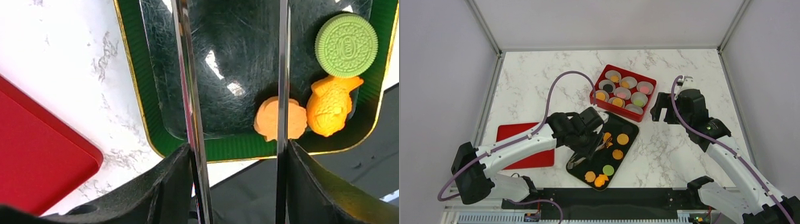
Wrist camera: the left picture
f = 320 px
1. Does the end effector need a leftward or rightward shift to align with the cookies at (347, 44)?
right
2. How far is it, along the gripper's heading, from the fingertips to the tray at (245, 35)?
approximately 11 centimetres
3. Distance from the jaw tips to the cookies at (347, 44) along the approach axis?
approximately 9 centimetres
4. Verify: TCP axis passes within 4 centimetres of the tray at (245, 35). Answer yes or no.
yes
